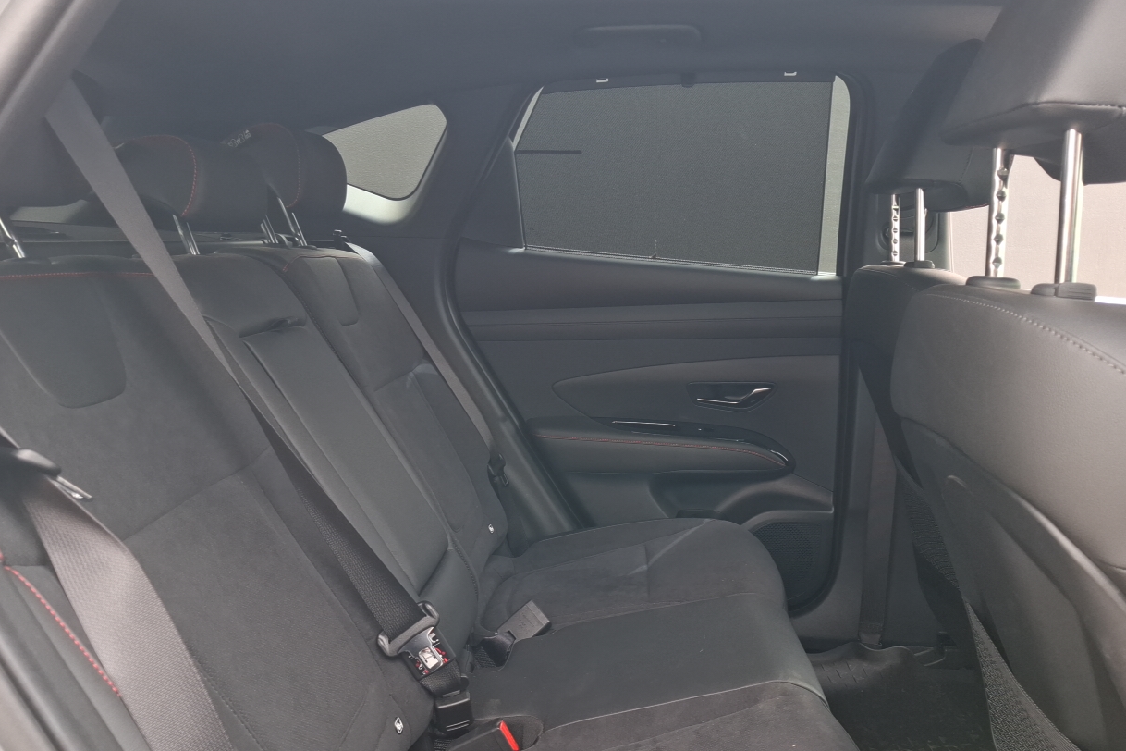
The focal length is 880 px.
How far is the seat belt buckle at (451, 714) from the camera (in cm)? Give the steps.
Endpoints: (454, 691), (454, 738)
Actual size ≈ 5.6 cm
Size in the image = 738 - 691 = 47 px
Distance from the camera = focal length * actual size / size in the image = 880 * 5.6 / 47 = 104.9 cm
